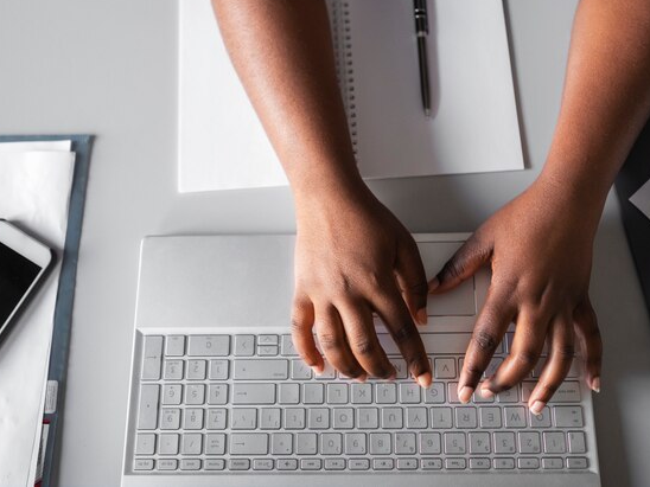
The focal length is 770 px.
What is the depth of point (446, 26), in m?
0.68
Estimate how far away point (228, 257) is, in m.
0.62
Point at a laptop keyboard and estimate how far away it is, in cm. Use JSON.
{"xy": [338, 415], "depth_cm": 58.6}
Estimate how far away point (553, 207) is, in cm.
59.6
